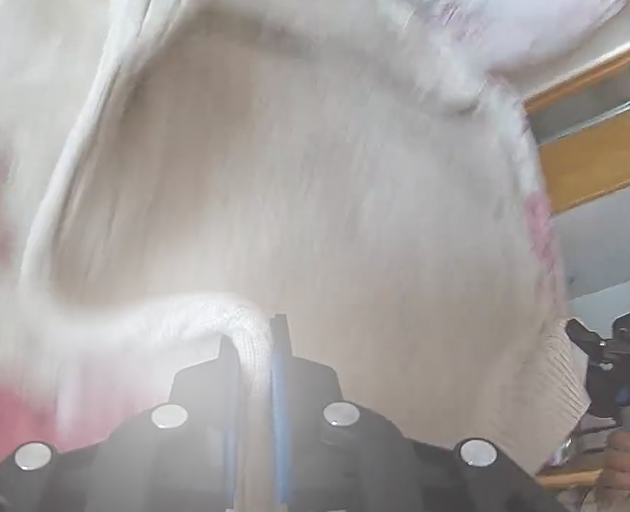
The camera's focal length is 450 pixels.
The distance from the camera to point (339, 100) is 0.288 m.
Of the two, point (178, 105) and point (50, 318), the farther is point (178, 105).
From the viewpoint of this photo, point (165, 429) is 0.076 m away.
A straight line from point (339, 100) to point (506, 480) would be 0.263 m long.
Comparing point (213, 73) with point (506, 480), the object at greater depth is point (213, 73).
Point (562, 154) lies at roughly 1.892 m from the camera.
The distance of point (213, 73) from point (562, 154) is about 2.133 m.
